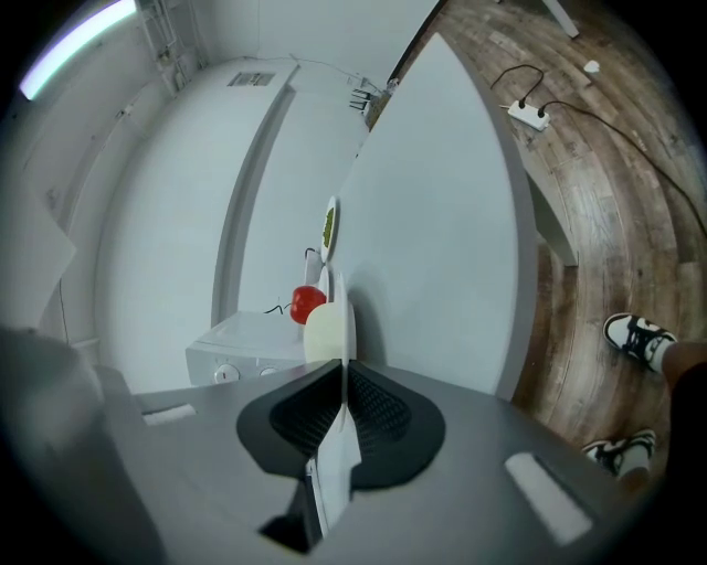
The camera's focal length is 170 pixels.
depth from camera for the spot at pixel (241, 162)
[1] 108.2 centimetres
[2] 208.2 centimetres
[1] 108.2 centimetres
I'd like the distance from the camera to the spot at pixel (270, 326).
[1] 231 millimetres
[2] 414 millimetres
[2] 414 millimetres
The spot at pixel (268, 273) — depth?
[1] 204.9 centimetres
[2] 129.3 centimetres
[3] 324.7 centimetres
[2] 129.3 centimetres
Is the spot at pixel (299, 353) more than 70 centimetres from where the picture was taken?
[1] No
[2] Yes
[1] No
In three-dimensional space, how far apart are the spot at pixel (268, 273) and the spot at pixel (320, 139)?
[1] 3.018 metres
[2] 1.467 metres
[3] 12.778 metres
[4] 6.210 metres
[2] 1.467 metres
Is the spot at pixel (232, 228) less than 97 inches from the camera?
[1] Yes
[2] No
[1] Yes
